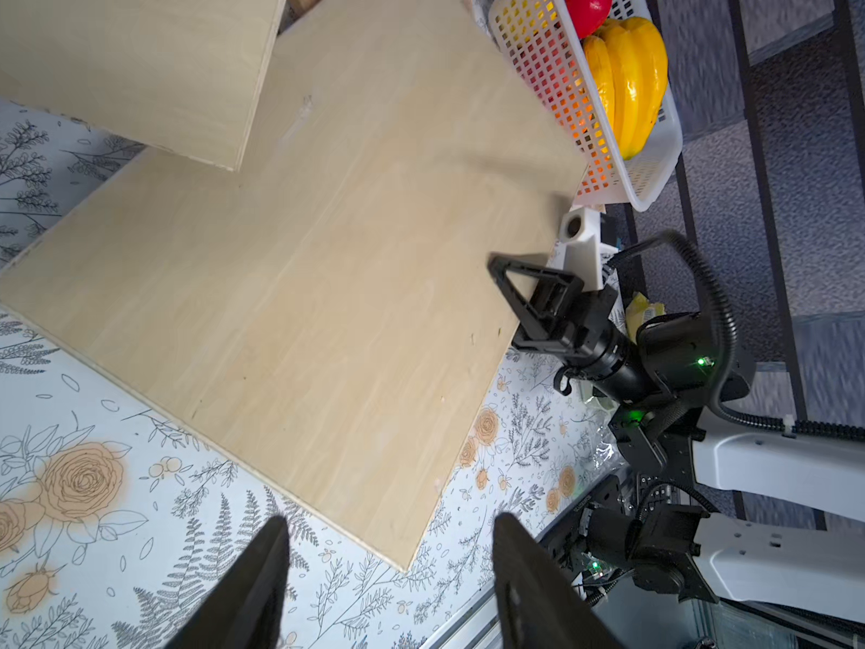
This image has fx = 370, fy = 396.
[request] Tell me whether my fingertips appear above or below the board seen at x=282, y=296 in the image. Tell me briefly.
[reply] The fingertips appear below the board seen at x=282, y=296 in the image.
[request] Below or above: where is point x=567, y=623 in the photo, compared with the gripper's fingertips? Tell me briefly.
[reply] Point x=567, y=623 appears below the gripper's fingertips in the photo.
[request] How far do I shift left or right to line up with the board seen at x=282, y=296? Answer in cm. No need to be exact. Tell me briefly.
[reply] Close to 7 centimetres to the left.
